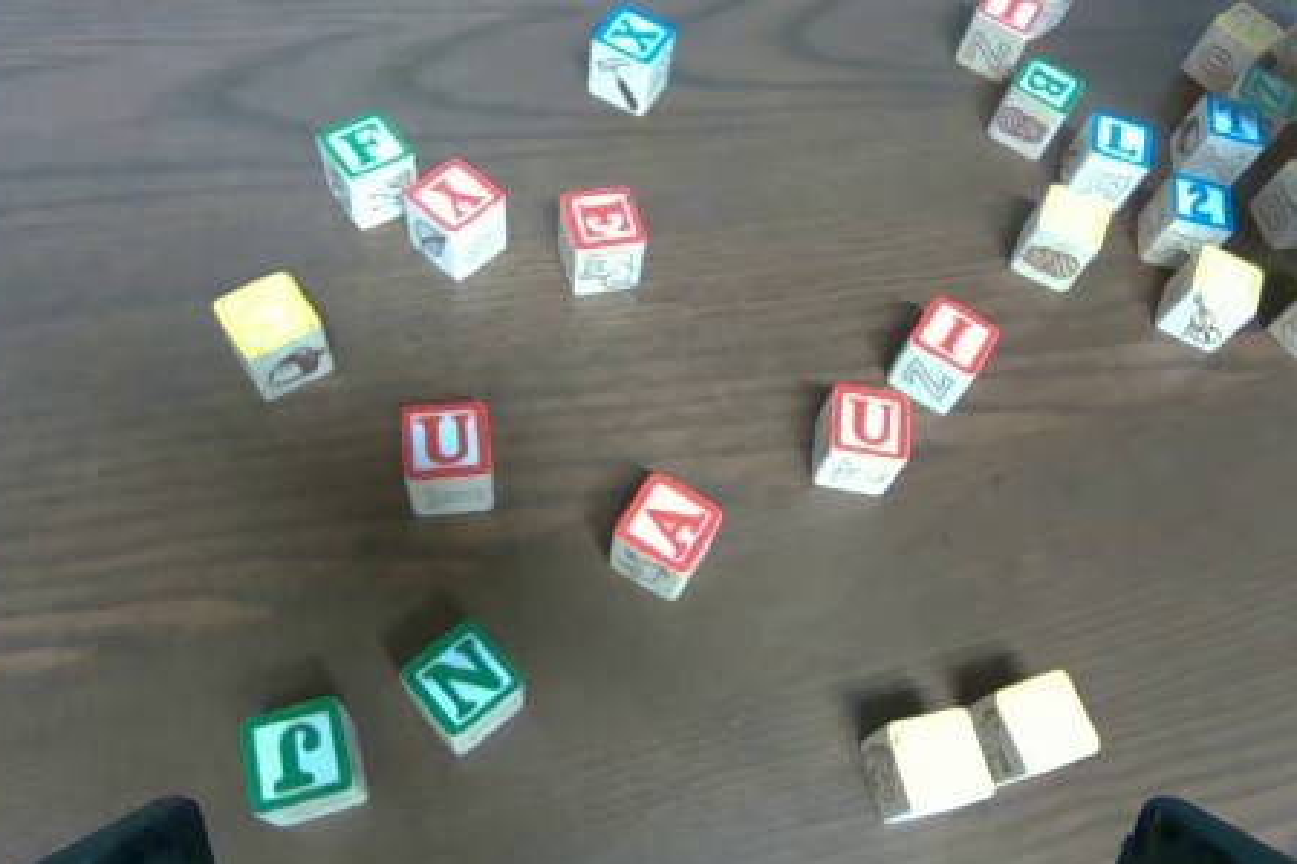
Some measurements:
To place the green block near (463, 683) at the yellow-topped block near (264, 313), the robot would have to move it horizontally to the left in the image.
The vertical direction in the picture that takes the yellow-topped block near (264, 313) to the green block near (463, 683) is down.
